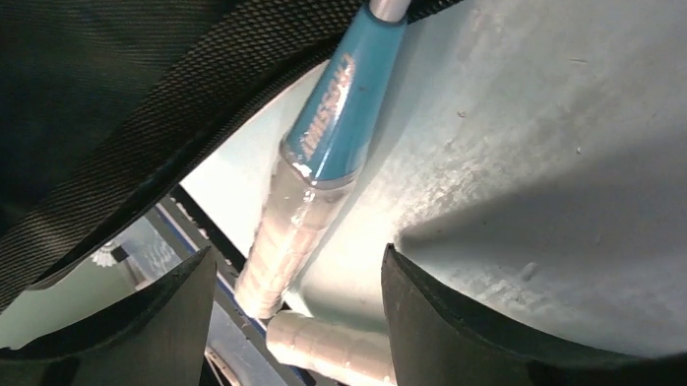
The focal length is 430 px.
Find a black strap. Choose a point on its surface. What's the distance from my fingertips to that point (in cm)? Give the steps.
Where the fingertips would meet: pixel (297, 258), depth ≈ 14.9 cm
Black strap: pixel (290, 20), depth ≈ 10.4 cm
Ahead = object depth - fingertip depth = 10.4 - 14.9 = -4.5 cm
Right of the fingertips ≈ -0.1 cm
Down from the fingertips ≈ -6.3 cm
Distance = √(ahead² + right² + down²) = √((-4.5)² + (-0.1)² + (-6.3)²) = 7.7 cm
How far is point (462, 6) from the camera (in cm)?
8.5
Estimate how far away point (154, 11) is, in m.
0.13
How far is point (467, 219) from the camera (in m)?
0.12
